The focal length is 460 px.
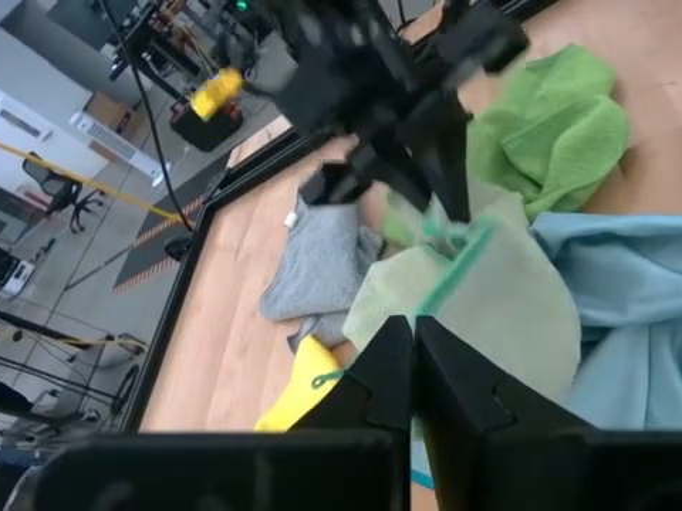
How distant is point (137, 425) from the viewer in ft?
2.081

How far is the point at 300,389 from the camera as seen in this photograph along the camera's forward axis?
0.420 metres

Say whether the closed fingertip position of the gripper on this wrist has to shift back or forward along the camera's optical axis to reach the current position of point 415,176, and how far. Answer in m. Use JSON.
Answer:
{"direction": "forward", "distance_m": 0.192}

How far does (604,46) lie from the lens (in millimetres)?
406

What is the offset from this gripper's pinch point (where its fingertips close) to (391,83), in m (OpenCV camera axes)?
(0.014, -0.126, 0.172)

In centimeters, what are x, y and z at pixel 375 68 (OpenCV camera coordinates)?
(2.1, -11.1, 27.3)

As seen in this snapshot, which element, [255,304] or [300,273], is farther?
[255,304]

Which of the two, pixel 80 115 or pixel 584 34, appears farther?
pixel 80 115

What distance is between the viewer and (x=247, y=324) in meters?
0.580

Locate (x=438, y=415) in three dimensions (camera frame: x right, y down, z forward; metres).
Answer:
(0.017, 0.028, 0.079)

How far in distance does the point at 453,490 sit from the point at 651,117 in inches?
14.63

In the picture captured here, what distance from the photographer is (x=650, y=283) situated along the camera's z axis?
220mm

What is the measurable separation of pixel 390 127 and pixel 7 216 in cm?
565.4

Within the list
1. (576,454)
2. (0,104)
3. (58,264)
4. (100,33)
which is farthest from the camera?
(58,264)

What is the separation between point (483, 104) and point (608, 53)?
0.125 m

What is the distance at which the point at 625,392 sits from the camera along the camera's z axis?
0.231 m

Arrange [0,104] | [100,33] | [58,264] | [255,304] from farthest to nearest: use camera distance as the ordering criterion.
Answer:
1. [58,264]
2. [0,104]
3. [100,33]
4. [255,304]

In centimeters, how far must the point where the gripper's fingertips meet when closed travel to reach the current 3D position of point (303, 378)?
33.4

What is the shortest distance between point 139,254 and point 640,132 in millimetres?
4144

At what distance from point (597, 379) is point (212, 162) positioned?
13.214 feet

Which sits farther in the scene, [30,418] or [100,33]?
[100,33]

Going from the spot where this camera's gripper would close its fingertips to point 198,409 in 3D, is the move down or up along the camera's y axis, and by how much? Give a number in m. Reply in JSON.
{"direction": "down", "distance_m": 0.163}

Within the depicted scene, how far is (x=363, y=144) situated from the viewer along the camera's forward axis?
30.5 cm

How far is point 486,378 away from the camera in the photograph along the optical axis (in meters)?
0.072

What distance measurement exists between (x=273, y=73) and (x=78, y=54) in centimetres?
208.8

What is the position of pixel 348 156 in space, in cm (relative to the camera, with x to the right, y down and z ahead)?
(0.6, -6.7, 31.4)

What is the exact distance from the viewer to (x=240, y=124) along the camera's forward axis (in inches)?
155.71
